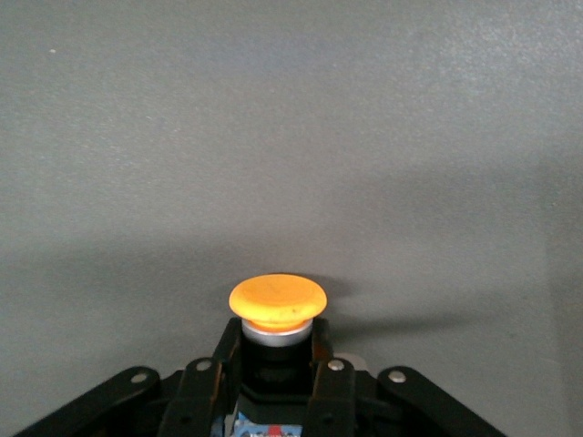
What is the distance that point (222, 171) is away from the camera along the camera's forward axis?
6.28 inches

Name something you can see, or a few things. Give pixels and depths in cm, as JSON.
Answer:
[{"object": "orange cap", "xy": [278, 302], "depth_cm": 14.1}]

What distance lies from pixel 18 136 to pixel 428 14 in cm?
19.0

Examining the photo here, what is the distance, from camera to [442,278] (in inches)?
6.34

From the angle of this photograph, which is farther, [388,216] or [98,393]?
[388,216]

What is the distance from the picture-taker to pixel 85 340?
17.7 cm

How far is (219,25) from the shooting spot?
0.150m

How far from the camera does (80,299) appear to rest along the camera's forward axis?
0.569ft

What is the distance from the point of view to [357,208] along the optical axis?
0.158 metres

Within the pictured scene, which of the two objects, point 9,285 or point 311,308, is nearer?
point 311,308

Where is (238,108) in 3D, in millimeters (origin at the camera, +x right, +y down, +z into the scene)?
(-24, -49, 155)

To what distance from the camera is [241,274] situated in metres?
0.166

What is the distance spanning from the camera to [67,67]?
156 millimetres

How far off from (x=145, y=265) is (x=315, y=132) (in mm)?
102

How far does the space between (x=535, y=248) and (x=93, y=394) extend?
0.179m

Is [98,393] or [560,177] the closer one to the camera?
[98,393]

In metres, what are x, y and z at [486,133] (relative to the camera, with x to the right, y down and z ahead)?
(0.083, -0.037, 0.150)

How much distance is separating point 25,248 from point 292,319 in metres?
0.138
